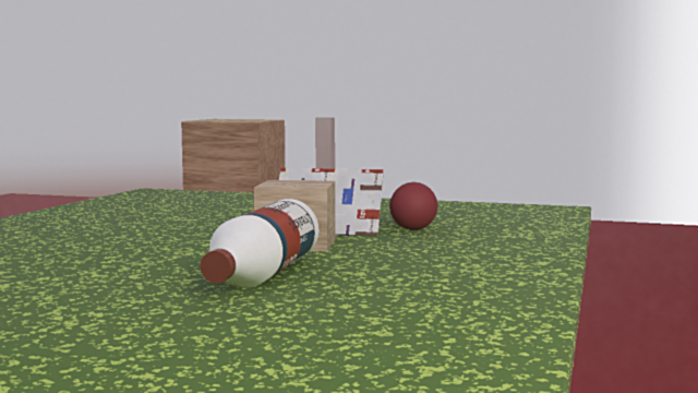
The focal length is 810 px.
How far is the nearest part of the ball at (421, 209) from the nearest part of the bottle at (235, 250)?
around 203 mm
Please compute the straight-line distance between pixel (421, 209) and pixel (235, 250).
around 397 mm
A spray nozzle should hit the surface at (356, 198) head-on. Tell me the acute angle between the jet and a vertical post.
around 55°
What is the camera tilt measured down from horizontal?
around 8°
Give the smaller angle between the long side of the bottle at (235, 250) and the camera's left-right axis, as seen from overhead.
around 75°
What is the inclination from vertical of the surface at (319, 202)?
around 0°
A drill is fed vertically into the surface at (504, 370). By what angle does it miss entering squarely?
around 0°
